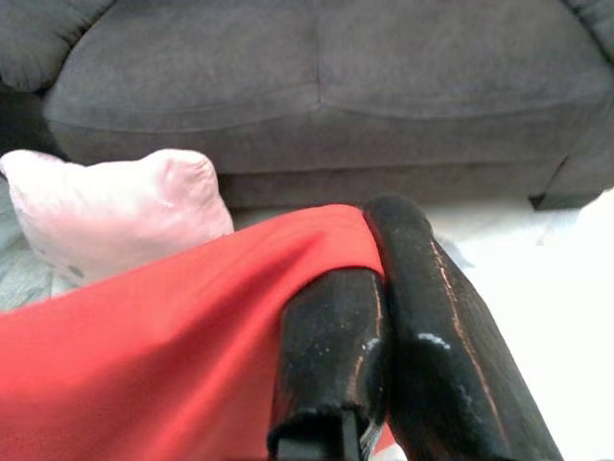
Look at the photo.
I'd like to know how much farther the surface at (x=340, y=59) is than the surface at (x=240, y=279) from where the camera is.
The surface at (x=340, y=59) sits 59.2 centimetres further back.
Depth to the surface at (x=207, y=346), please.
Depth: 7.4 centimetres.
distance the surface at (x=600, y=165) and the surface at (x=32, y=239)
About 115.8 centimetres, straight-line.
